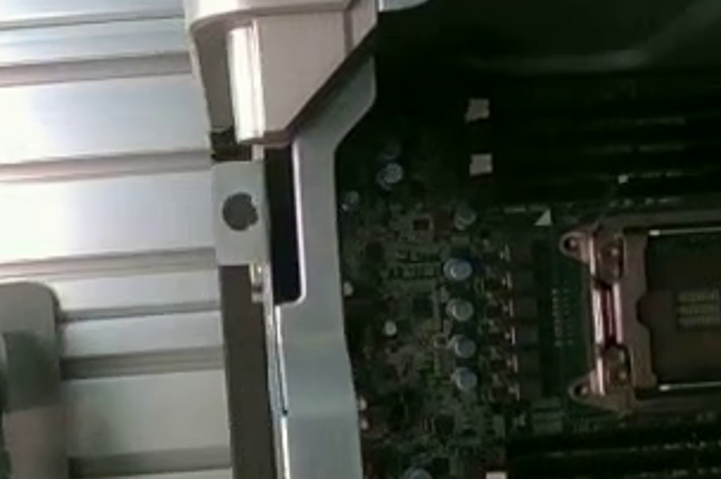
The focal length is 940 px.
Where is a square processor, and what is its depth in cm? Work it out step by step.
Pixel: (698, 292)
Edges: (689, 212), (704, 406)
Apparent size = sqrt((704 - 689)^2 + (406 - 212)^2) = 195 px
Actual size: about 7.4 cm
Depth = focal length * actual size / apparent size = 940 * 7.4 / 195 = 35.7 cm
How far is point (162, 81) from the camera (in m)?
0.37
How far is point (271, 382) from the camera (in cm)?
23.8
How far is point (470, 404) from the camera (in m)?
0.35
